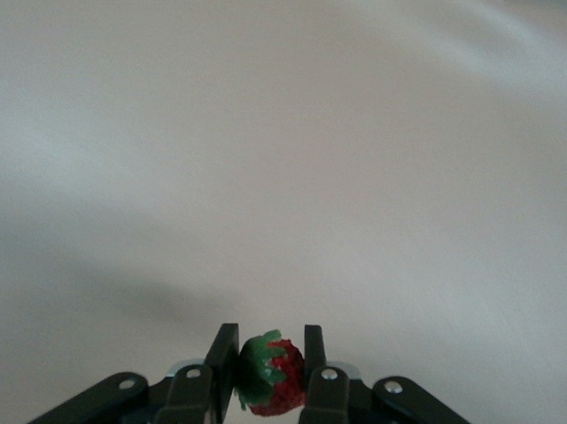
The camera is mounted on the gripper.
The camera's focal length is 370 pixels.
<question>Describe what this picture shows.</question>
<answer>A black two-fingered gripper holds a red strawberry with a green top against a plain, pale background.</answer>
<question>Could you work out the distance between the strawberry at <273, 377> and the point at <530, 173> (centimetres)? Leave out the unit.</question>
<answer>27.8</answer>
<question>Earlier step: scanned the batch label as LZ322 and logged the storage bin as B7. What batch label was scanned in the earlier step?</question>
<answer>LZ322</answer>
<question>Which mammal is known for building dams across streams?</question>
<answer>The beaver</answer>
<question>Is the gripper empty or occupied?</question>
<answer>Occupied</answer>
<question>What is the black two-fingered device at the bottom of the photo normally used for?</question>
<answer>It is used for grasping and holding objects.</answer>
<question>How far off is the point at <398, 150> from whoever took this picture (centimetres)? Leave out the unit.</question>
<answer>28.9</answer>
<question>How much distance separates the camera from the point at <236, 168> (centimetres)? Leave out the unit.</question>
<answer>27.9</answer>
<question>Guess how far the strawberry at <273, 377> is from the lens. Report lengths in centimetres. Leave out the unit.</question>
<answer>13.1</answer>
